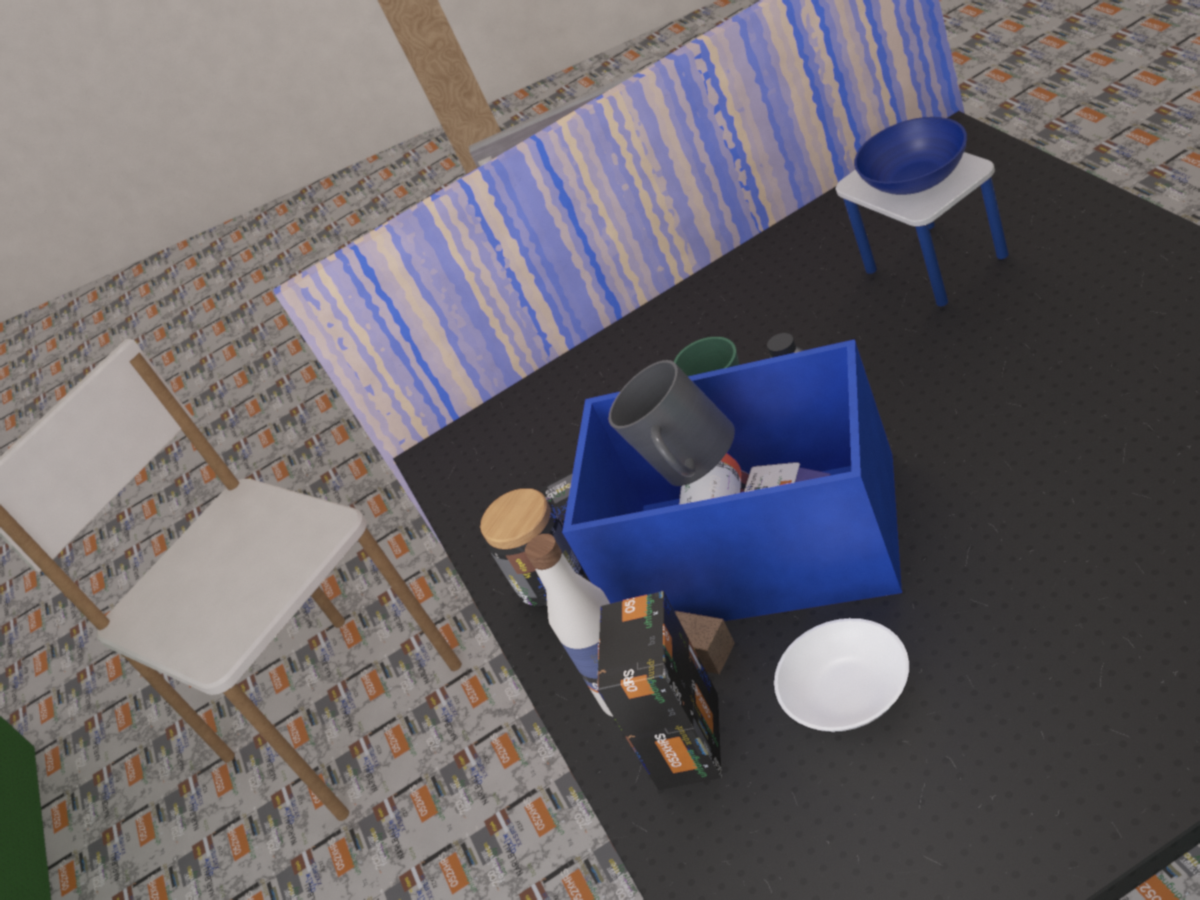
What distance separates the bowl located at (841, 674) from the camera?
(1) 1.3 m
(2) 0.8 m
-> 1
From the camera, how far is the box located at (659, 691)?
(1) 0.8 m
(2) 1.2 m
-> 2
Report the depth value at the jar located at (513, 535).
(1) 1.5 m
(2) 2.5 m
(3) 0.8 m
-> 1
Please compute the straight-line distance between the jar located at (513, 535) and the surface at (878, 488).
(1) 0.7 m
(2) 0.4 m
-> 2
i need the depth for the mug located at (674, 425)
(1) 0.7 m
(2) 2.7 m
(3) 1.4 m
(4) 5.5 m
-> 3
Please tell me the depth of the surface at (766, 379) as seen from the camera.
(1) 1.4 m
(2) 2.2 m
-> 1
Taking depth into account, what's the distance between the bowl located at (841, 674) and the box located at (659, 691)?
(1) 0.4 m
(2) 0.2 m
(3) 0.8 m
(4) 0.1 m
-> 2
